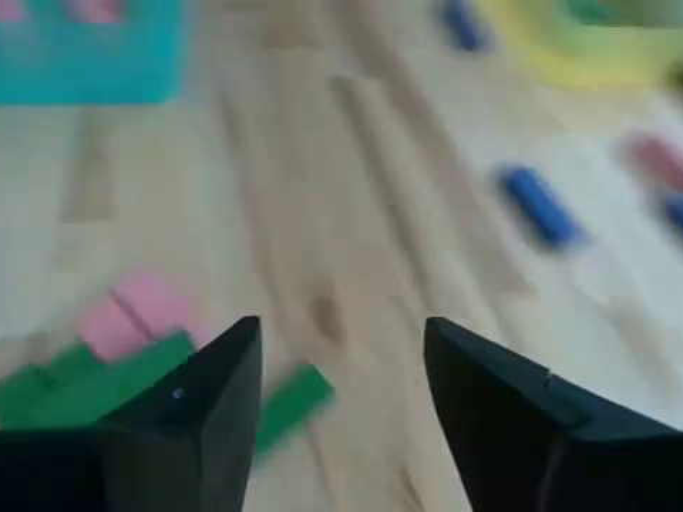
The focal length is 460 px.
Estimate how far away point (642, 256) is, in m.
0.359
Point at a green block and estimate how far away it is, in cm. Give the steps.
Position in the image: (303, 396)
Opposite edges: (269, 397), (297, 427)
Apparent size = sqrt((297 - 269)**2 + (427 - 397)**2) = 41 px
Physical size ~ 2.1 cm
Depth = focal length * physical size / apparent size = 460 * 2.1 / 41 = 23.6 cm
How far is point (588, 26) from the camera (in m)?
0.410
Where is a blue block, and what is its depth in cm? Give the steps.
Position in the image: (531, 194)
Opposite edges: (511, 169), (569, 243)
Apparent size = sqrt((569 - 511)**2 + (243 - 169)**2) = 94 px
Physical size ~ 7.2 cm
Depth = focal length * physical size / apparent size = 460 * 7.2 / 94 = 35.2 cm
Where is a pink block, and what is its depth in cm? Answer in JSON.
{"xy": [107, 329], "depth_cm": 23.8}
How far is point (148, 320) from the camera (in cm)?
24.3
